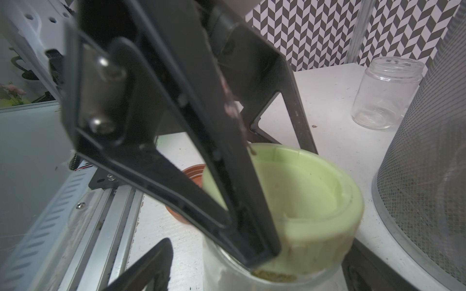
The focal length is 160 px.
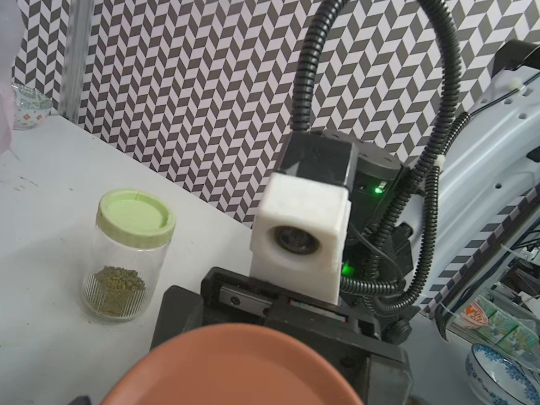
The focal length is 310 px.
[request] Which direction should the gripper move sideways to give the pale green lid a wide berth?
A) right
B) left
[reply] A) right
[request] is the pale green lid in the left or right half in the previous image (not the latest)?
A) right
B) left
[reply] A) right
